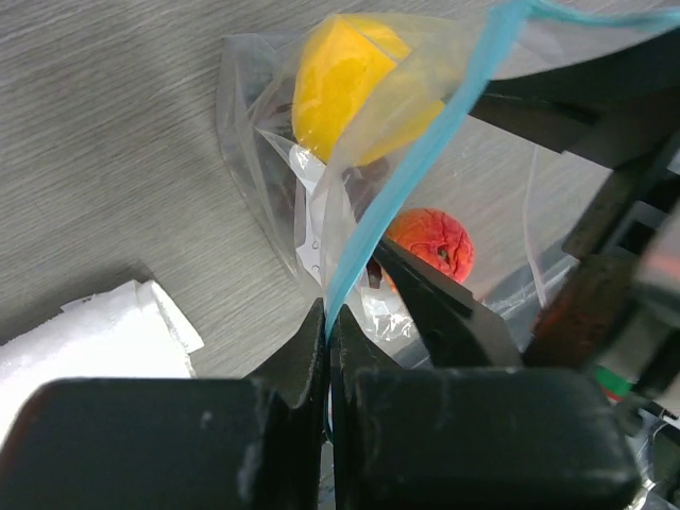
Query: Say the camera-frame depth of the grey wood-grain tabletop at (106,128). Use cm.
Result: 24.4 cm
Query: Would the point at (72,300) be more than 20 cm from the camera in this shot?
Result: Yes
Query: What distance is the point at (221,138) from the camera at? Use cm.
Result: 27.4 cm
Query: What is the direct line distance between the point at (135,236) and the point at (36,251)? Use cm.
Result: 5.5 cm
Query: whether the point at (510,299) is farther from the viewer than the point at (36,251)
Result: Yes
